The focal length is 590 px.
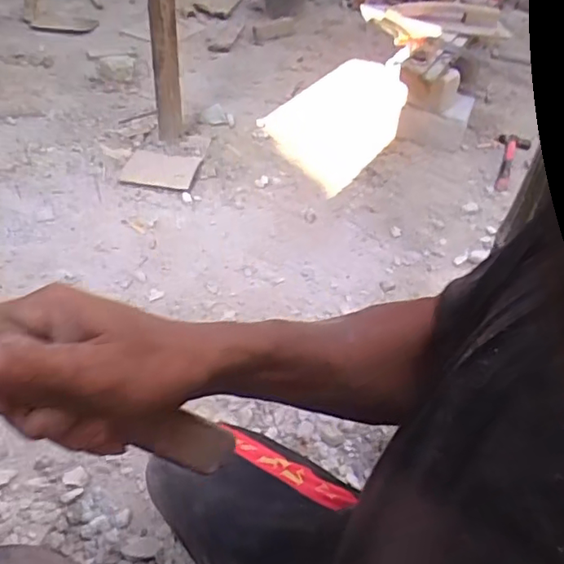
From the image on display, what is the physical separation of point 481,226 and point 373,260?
0.312 meters

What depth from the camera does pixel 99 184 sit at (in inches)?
56.41

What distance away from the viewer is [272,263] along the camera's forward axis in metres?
1.268

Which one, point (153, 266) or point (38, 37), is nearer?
point (153, 266)

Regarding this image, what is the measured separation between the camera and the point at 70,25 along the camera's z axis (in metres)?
2.163

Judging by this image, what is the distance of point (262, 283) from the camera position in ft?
4.019

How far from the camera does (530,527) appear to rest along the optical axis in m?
0.189

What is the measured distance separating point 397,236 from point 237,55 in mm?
1021

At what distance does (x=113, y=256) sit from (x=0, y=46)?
1136mm

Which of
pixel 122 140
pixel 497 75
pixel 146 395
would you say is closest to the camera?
pixel 146 395

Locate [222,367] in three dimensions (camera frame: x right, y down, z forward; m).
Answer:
(-0.035, 0.050, 0.343)

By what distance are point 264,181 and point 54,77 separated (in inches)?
30.39

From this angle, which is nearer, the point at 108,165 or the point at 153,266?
the point at 153,266

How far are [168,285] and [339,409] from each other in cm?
81.5

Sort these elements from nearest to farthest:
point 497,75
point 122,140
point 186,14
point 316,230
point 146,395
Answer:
point 146,395, point 316,230, point 122,140, point 497,75, point 186,14

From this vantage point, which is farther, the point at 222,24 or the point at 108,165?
the point at 222,24

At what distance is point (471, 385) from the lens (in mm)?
464

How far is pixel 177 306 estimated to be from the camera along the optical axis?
1146mm

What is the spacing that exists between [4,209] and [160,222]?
1.170 ft

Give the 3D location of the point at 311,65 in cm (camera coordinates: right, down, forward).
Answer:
(10.0, -72.7, 198.6)

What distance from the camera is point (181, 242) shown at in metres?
1.294

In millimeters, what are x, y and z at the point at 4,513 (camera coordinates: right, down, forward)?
(-346, 289, 738)

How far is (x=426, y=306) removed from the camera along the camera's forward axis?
0.466m
